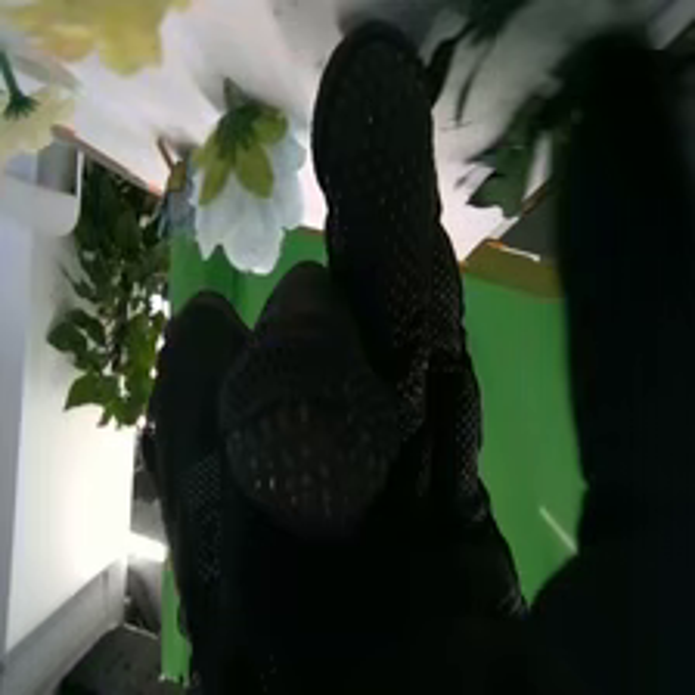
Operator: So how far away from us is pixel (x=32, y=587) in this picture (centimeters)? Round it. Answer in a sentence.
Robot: I'd estimate 227 cm.
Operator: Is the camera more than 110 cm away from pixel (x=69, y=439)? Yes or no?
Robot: yes
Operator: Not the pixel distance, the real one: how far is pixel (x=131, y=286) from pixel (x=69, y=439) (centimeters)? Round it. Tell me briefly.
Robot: About 76 cm apart.
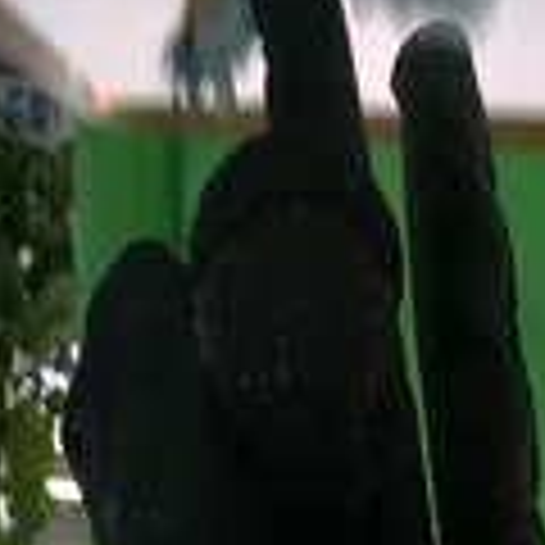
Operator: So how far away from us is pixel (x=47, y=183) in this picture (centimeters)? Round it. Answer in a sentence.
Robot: I'd estimate 249 cm.
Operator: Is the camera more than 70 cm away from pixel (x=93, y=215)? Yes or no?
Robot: yes
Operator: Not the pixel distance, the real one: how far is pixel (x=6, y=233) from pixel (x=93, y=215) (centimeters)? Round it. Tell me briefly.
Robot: About 143 cm apart.
